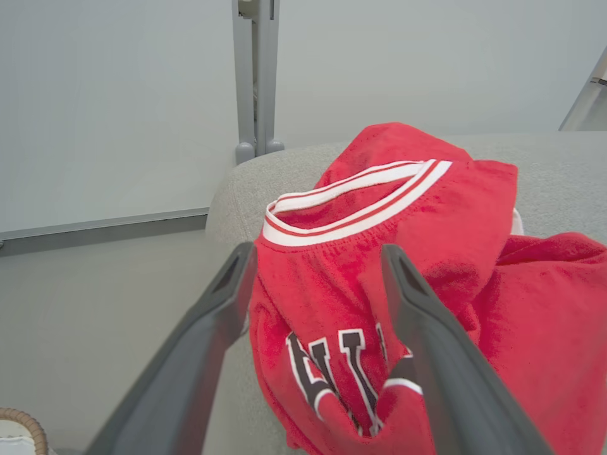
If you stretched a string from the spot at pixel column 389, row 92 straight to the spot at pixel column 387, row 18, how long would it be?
148mm

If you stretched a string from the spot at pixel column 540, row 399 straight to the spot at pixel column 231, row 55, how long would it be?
624mm

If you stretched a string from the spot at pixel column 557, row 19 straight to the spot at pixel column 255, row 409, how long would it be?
1027mm

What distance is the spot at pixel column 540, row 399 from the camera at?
129mm

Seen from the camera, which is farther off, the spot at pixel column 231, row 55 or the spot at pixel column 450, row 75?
the spot at pixel column 450, row 75

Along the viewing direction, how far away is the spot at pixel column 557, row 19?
709mm

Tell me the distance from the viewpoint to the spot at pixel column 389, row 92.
701mm

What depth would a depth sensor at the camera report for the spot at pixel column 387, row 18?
600mm

